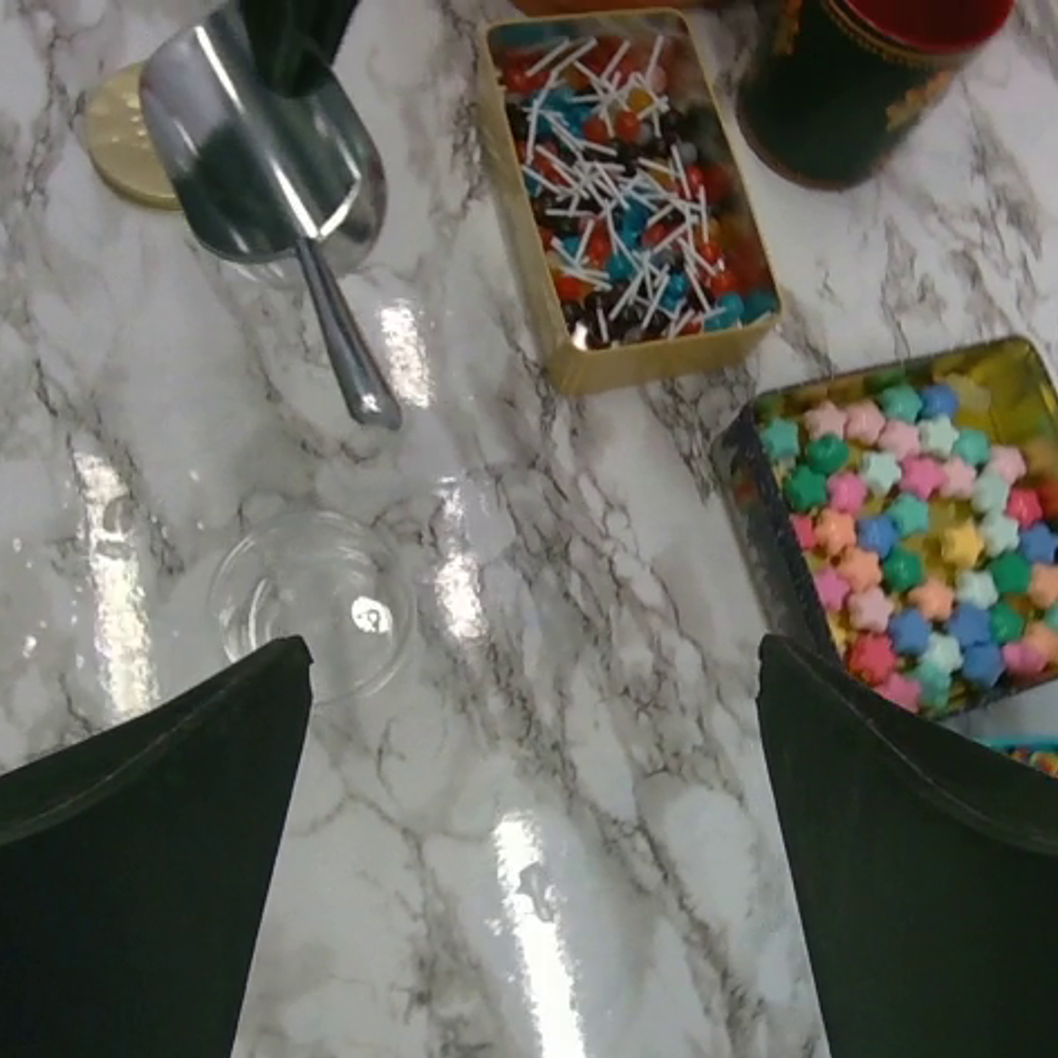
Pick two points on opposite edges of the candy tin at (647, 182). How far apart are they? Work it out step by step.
Physical size: about 13.3 cm
Edge pixels: (502, 228), (731, 157)
Size in pixels = sqrt((731 - 502)^2 + (228 - 157)^2) = 240 px
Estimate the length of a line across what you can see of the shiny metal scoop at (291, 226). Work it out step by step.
Physical size: about 4.9 cm
Edge pixels: (231, 261), (381, 176)
Size in pixels = sqrt((381 - 231)^2 + (261 - 176)^2) = 172 px
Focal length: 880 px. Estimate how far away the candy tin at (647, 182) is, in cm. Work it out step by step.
Depth = focal length * physical size / size in pixels = 880 * 13.3 / 240 = 48.8 cm
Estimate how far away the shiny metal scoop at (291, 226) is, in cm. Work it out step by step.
Depth = focal length * physical size / size in pixels = 880 * 4.9 / 172 = 25.1 cm
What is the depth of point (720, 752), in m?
0.432
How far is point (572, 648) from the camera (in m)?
0.431
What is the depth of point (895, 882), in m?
0.087
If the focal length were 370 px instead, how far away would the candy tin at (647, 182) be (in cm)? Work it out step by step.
Depth = focal length * physical size / size in pixels = 370 * 13.3 / 240 = 20.5 cm
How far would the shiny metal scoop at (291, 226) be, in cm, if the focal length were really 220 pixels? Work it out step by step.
Depth = focal length * physical size / size in pixels = 220 * 4.9 / 172 = 6.3 cm
